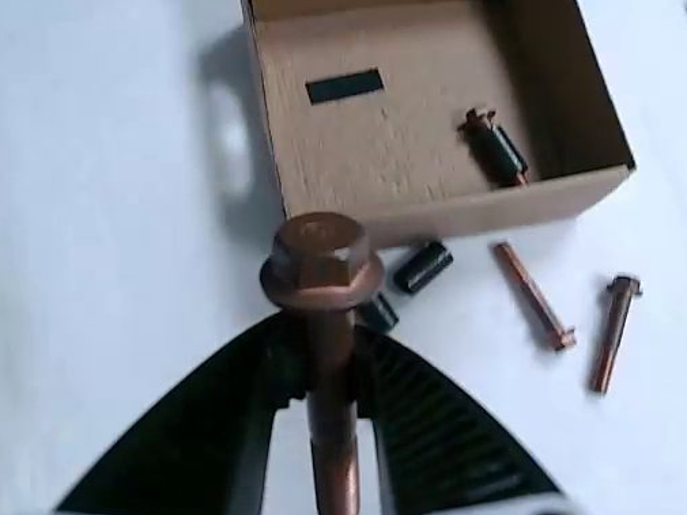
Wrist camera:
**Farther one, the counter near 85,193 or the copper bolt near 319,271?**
counter

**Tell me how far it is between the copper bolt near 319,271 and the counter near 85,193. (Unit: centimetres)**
29.9

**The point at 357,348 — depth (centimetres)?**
12.6

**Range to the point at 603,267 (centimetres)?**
37.2

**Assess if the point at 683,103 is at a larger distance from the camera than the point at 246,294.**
Yes.

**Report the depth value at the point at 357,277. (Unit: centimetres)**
11.6

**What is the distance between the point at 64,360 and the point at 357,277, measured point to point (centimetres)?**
27.3

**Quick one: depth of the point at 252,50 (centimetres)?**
35.3

